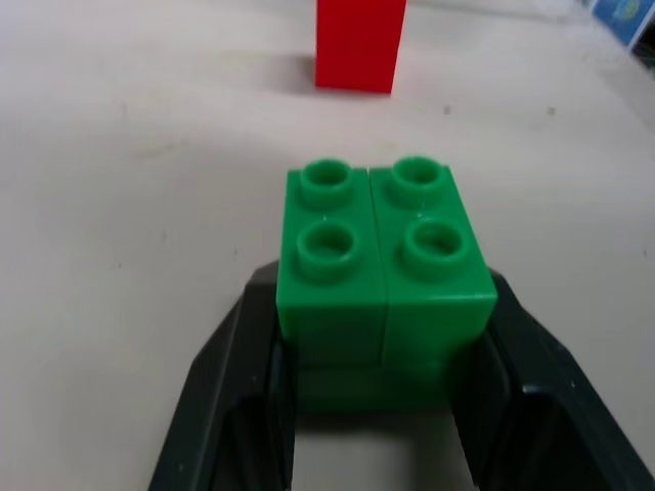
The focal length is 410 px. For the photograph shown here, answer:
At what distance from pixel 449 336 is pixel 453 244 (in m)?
0.015

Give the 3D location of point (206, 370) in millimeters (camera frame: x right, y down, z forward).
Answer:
(-19, 20, 64)

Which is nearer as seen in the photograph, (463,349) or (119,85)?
(463,349)

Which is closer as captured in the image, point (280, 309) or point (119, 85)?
point (280, 309)

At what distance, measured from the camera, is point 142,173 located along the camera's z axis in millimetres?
139

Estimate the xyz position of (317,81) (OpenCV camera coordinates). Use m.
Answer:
(-0.004, -0.068, 0.166)

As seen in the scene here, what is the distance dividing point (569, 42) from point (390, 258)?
0.218m

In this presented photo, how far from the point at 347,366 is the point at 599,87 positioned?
0.191m

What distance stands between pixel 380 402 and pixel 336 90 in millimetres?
135

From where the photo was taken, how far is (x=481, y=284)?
0.064m

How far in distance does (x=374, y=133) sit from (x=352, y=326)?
0.353 ft

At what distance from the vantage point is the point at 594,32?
0.221 m

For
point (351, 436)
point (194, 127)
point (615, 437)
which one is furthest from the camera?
point (194, 127)

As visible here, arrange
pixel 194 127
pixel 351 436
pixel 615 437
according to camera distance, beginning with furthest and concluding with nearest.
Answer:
pixel 194 127
pixel 351 436
pixel 615 437

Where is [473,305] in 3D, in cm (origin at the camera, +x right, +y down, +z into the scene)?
(2.3, 0.9, 6.3)

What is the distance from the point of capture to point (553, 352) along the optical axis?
6.4cm

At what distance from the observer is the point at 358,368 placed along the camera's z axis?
7.4 centimetres

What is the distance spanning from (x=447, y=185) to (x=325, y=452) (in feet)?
0.189

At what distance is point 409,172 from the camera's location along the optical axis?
82 millimetres

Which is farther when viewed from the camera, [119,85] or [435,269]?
[119,85]

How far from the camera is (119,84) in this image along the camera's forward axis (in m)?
0.176

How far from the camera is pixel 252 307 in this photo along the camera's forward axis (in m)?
0.075

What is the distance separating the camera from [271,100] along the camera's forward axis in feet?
0.555
